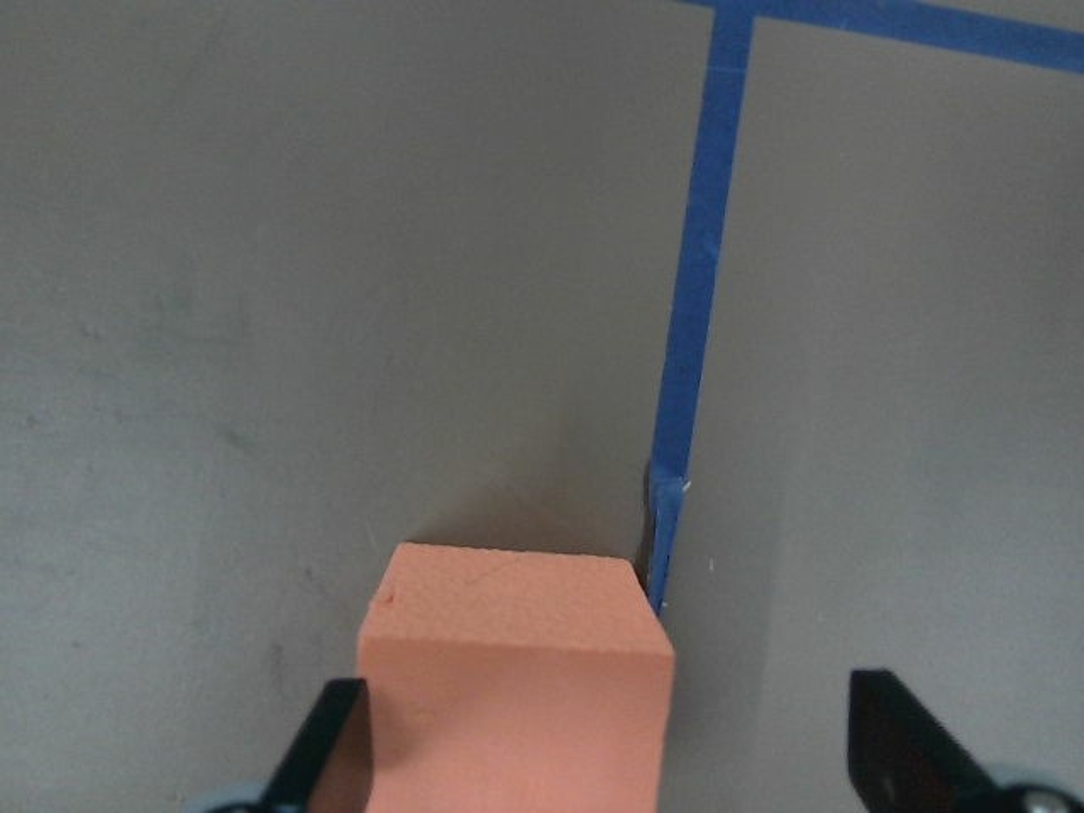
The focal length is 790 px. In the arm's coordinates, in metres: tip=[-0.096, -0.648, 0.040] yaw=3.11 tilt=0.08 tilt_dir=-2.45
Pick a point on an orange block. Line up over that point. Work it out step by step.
Orange block: at (519, 676)
Where the gripper would land: (603, 692)
Gap right in the image ≈ -0.017 m
Gap up in the image ≈ 0.011 m
Image right, in the arm's axes = (cos(yaw), sin(yaw)) = (cos(3.11), sin(3.11)) = (-1.000, 0.032)
Image up, in the arm's axes = (-sin(yaw), cos(yaw)) = (-0.032, -1.000)
Move = gap right · image right + gap up · image up = -0.017 · (-1.000, 0.032) + 0.011 · (-0.032, -1.000) = (0.017, -0.012) m
Target = tip + move = (-0.096, -0.648) + (0.017, -0.012) = (-0.079, -0.660) m
Length of the move = √(0.017² + (-0.012)²) = 0.021 m
Lined up before moving (within 0.02 m)? 0.021 ≥ 0.02, so no
